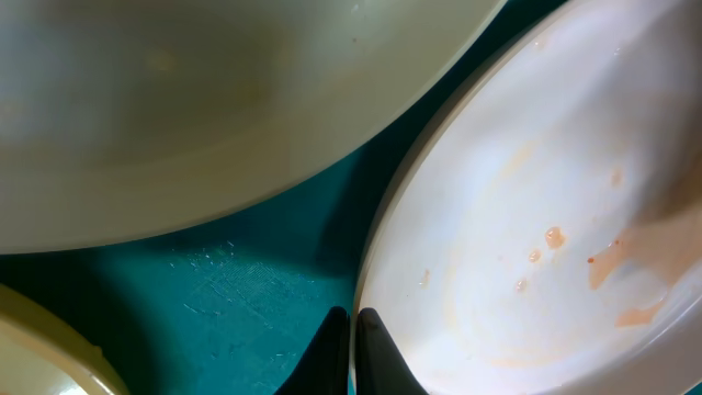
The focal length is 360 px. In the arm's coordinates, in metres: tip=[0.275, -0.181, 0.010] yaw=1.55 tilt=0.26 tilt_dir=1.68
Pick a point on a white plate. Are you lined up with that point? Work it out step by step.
White plate: pixel (559, 153)
Spot straight below the gripper: (335, 286)
Error right in the picture: about 0.071 m
Error up in the picture: about 0.039 m
Picture right, in the arm's axes = (cos(yaw), sin(yaw)) = (cos(1.55), sin(1.55)) = (0.021, 1.000)
Picture up, in the arm's axes = (-sin(yaw), cos(yaw)) = (-1.000, 0.021)
Move = error right * picture right + error up * picture up = 0.071 * (0.021, 1.000) + 0.039 * (-1.000, 0.021) = (-0.038, 0.072) m
Goal = tip + move = (0.275, -0.181) + (-0.038, 0.072) = (0.237, -0.109) m
Length of the move = sqrt((-0.038)^2 + 0.072^2) = 0.081 m
Lined up (within 0.02 m)? 0.081 >= 0.02, so no
